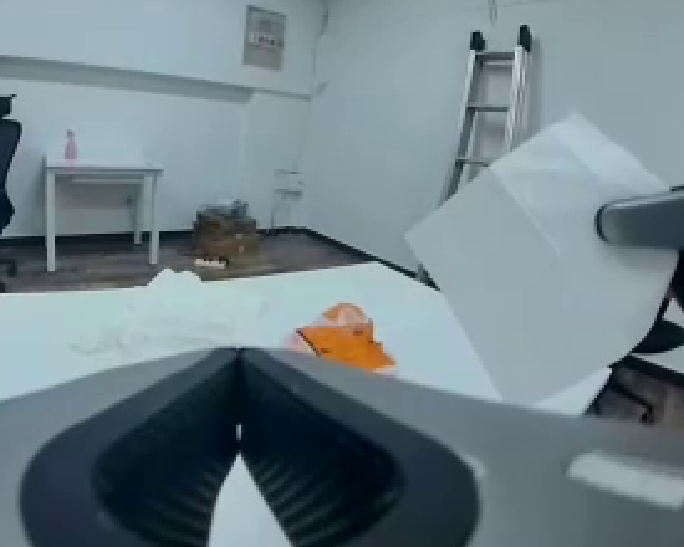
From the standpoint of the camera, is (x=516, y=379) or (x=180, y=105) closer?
(x=516, y=379)

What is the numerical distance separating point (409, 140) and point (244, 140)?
4.214 ft

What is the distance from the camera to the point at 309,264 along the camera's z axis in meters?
2.845

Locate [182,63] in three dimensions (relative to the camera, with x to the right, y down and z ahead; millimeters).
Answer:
(-1074, -1465, 2172)

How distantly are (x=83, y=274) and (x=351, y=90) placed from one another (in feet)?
7.901

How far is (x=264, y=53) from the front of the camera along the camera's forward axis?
2.591 metres

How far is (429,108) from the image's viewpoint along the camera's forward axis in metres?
2.439

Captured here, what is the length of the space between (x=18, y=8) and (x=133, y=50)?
2.654 feet

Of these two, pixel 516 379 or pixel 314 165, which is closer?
pixel 516 379

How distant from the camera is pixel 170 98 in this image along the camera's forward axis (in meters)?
2.250

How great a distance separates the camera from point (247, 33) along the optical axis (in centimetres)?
242.0

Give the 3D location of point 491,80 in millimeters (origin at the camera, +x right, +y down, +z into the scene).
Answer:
(972, -1111, 2130)

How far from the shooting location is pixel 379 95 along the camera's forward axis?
8.736ft

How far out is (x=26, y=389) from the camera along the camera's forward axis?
13.04 inches

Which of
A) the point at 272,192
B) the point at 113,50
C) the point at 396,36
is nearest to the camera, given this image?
the point at 113,50

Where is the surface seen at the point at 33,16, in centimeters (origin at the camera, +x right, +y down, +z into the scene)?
(-178.6, -148.4, 135.8)

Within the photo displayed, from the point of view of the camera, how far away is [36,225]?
6.445 feet

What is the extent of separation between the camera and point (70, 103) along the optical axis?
1.795 meters

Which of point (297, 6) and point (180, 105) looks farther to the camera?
point (297, 6)

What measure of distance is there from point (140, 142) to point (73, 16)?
999 mm

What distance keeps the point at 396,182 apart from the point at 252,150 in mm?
1187

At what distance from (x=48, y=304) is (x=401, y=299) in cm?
64.0

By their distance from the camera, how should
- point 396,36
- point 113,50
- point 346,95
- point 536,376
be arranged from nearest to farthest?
point 536,376 < point 113,50 < point 396,36 < point 346,95
